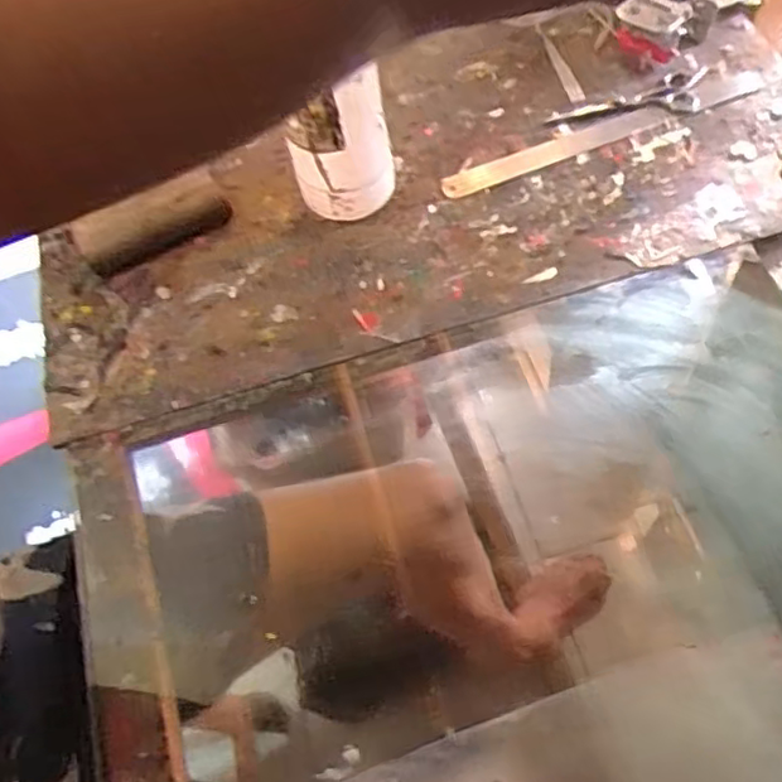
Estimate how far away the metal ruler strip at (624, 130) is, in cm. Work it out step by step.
Edge pixels: (441, 190), (760, 75)
Actual size ~ 31.9 cm
Apparent size = sqrt((760 - 441)**2 + (190 - 75)**2) = 339 px
Focal length ~ 760 px
Depth = focal length * actual size / apparent size = 760 * 31.9 / 339 = 71.5 cm
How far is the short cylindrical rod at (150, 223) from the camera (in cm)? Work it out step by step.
Edge pixels: (79, 254), (222, 189)
Actual size ~ 13.6 cm
Apparent size = sqrt((222 - 79)**2 + (254 - 189)**2) = 157 px
Depth = focal length * actual size / apparent size = 760 * 13.6 / 157 = 65.8 cm
